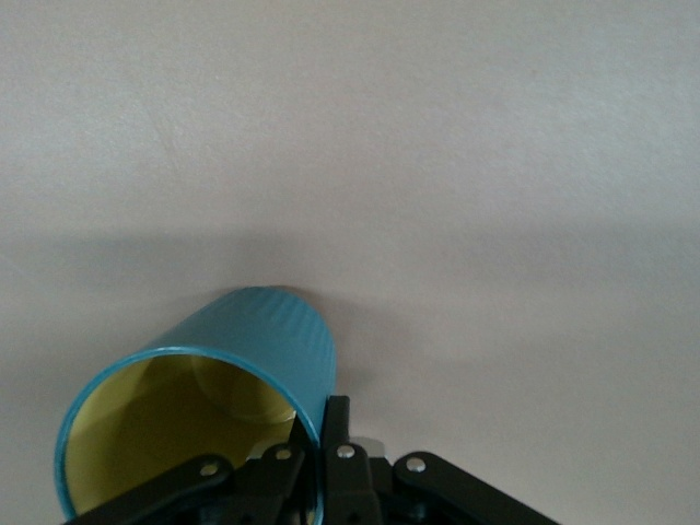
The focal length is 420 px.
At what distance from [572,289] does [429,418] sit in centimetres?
9.8

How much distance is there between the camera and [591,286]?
0.207m

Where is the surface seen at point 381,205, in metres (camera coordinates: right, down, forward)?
(0.014, -0.029, 0.206)

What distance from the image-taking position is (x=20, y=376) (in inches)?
8.96

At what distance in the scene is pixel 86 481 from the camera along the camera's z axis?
0.141 meters

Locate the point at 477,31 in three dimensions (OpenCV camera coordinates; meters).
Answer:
(0.057, -0.107, 0.192)

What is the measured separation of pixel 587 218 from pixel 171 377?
21.3cm

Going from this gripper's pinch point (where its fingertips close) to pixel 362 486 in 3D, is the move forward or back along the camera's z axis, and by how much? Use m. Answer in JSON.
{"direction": "back", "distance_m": 0.066}

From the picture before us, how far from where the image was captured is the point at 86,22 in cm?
19.7

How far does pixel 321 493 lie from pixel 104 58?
212 mm

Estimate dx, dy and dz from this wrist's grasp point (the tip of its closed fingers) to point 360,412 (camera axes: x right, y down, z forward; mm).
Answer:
(15, 19, 59)

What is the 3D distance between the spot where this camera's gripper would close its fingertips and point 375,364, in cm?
6.0

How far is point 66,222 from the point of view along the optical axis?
21.2 centimetres

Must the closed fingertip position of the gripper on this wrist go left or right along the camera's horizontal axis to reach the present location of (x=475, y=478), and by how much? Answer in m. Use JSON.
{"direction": "right", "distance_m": 0.041}

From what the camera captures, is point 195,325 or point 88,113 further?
point 88,113

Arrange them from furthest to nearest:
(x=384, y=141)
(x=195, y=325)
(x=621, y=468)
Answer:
(x=621, y=468) > (x=384, y=141) > (x=195, y=325)

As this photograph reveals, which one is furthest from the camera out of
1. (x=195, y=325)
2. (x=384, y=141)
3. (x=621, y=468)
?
(x=621, y=468)

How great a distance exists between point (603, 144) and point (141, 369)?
229mm

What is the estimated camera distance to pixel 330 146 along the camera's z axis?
0.660 ft

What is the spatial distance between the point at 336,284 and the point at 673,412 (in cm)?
18.5

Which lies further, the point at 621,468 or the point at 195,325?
the point at 621,468

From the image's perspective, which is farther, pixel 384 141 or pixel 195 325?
pixel 384 141

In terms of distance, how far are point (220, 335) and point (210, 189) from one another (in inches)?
3.65

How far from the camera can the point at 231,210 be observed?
20.8cm

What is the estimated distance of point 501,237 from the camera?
20.6 cm

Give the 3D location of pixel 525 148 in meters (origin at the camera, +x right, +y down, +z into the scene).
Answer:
(0.081, -0.055, 0.199)

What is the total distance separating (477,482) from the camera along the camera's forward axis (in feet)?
0.333
